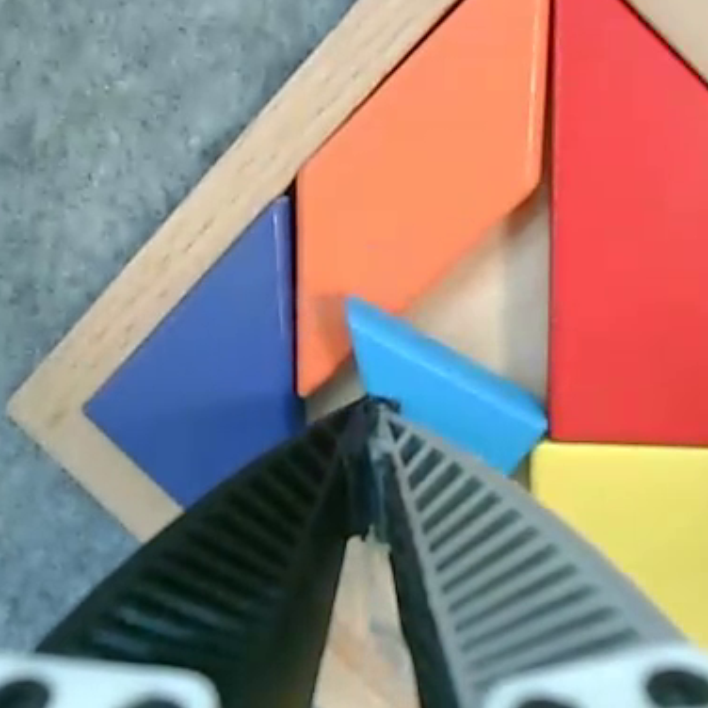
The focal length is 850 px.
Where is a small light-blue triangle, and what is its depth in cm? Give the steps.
Location: (475, 409)
Endpoints: (352, 340), (534, 443)
Size in the image = sqrt((534 - 352)^2 + (443 - 340)^2) = 209 px
Actual size ≈ 3.1 cm
Distance from the camera = focal length * actual size / size in the image = 850 * 3.1 / 209 = 12.6 cm
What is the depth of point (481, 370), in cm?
13.0
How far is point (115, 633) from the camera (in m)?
0.08
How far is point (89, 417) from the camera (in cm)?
13.7
